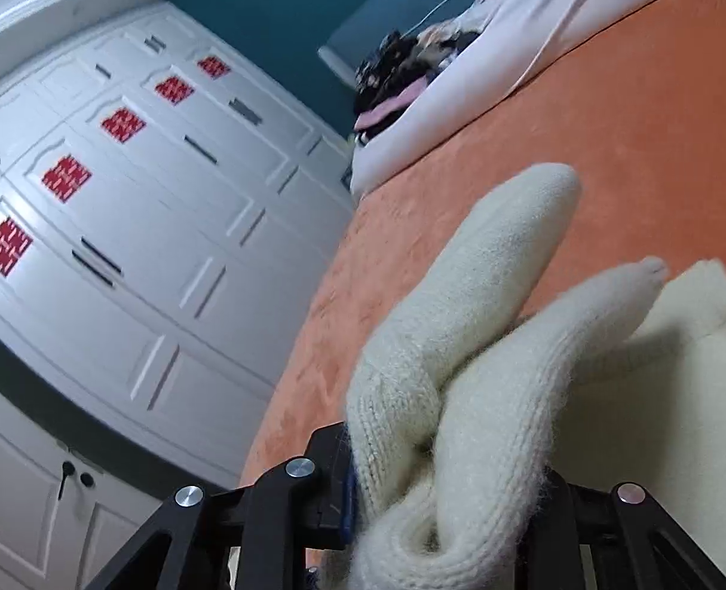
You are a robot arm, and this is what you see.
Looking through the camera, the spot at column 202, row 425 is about 123.0 centimetres away.
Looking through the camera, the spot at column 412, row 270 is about 63.7 centimetres away.
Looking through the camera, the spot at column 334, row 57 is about 175.7 centimetres away.
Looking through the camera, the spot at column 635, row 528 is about 4.7 centimetres away.
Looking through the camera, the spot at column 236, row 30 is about 182.5 centimetres away.
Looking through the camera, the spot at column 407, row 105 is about 105.5 centimetres away.
